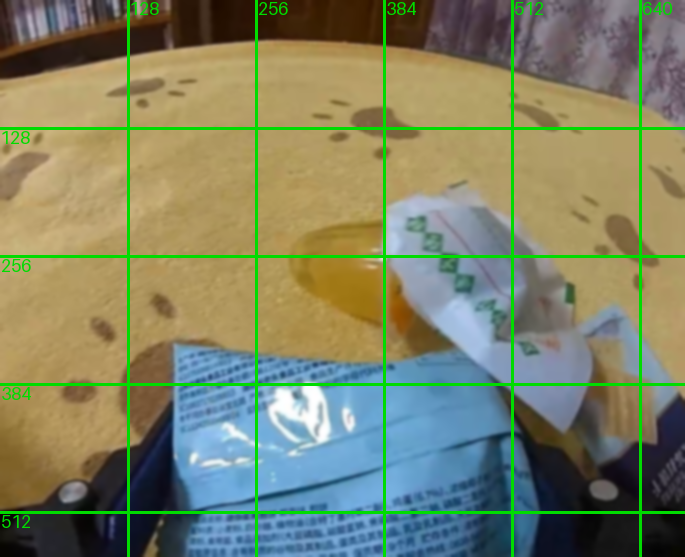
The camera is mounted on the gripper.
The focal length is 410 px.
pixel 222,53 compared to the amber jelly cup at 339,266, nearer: amber jelly cup at 339,266
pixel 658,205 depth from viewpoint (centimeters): 23.8
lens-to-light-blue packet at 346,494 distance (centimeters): 7.6
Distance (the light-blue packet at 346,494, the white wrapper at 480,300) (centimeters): 5.7
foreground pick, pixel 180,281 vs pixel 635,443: pixel 635,443
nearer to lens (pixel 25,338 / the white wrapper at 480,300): white wrapper at 480,300
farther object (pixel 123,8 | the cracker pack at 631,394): pixel 123,8
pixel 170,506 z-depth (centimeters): 8.0
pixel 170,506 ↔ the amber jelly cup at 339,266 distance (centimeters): 8.9
